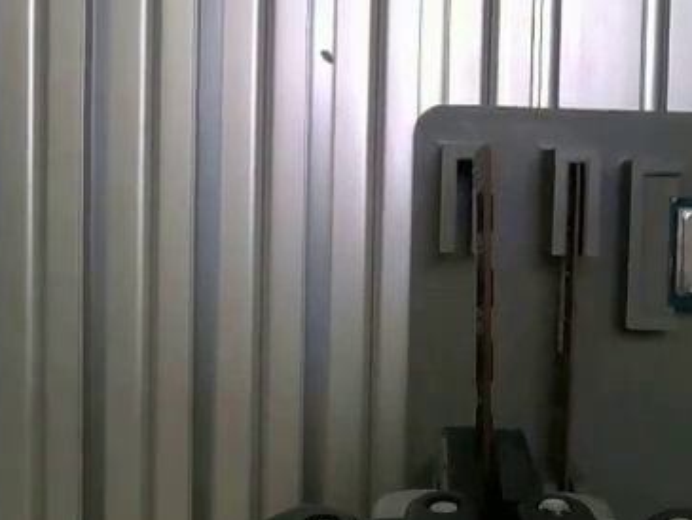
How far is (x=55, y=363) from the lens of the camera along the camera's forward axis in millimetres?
282

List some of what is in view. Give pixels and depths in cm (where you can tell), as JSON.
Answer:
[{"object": "ram", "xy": [484, 289]}, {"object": "ribbed aluminium table", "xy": [107, 232], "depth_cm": 27.6}]

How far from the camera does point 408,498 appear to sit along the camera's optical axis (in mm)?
127

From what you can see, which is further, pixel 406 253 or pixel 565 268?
pixel 406 253

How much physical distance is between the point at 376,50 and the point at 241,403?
135 millimetres

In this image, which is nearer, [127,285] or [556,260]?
[556,260]

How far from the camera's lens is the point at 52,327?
0.922 ft

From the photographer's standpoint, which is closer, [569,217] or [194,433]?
[569,217]

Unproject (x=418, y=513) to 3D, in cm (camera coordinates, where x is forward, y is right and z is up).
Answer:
(11.7, 1.1, -3.9)

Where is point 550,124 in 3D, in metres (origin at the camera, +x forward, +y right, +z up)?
(0.251, 0.071, 0.047)

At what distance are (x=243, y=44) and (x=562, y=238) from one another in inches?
5.10

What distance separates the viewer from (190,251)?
0.274 metres

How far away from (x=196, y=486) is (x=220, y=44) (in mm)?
159

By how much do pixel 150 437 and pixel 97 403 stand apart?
2.3 centimetres

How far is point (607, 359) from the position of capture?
0.841 feet

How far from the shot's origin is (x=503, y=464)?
0.141m

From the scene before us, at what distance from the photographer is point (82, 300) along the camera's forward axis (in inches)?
10.98

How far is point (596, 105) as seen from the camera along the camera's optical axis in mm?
255
